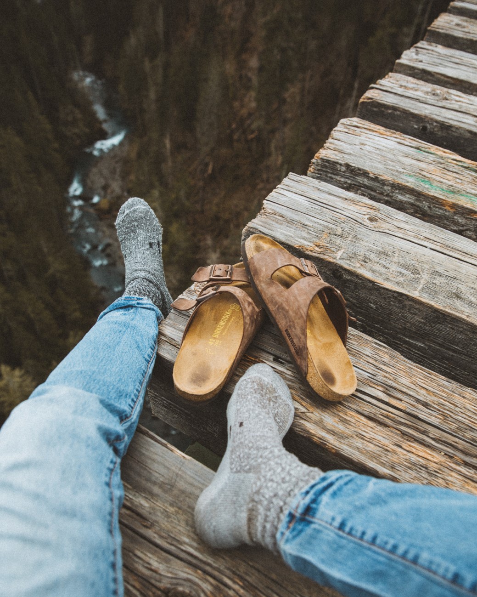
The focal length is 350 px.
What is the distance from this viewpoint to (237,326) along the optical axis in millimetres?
876

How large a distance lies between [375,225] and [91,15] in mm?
24459

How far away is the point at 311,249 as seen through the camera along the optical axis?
992 mm

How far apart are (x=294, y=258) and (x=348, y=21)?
11413 millimetres

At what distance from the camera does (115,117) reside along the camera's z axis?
17.1 metres

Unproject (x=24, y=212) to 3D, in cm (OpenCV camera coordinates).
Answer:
(-897, -361, 1478)

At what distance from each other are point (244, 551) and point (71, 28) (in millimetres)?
25831

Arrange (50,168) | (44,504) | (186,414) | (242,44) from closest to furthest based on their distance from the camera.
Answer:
(44,504) → (186,414) → (242,44) → (50,168)

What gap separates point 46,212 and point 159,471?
50.5 ft

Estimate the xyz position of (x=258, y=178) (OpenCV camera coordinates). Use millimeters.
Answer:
(693, -4111, 12125)

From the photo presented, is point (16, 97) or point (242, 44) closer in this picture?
point (242, 44)

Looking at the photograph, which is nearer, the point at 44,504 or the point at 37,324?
the point at 44,504

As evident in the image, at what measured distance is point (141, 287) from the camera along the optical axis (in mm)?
1180

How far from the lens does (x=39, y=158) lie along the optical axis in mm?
15258

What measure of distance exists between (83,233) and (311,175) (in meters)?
14.0

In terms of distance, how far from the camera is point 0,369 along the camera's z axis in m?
12.2

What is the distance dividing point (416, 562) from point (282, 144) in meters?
12.4

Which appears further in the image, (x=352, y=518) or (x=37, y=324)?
(x=37, y=324)

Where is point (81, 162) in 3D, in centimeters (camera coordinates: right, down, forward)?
(-700, -606, 1575)

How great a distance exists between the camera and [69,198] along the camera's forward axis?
14625 mm

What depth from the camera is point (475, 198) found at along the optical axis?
1131 mm

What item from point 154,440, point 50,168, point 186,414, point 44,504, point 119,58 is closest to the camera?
point 44,504

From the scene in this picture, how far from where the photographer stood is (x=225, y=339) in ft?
2.81
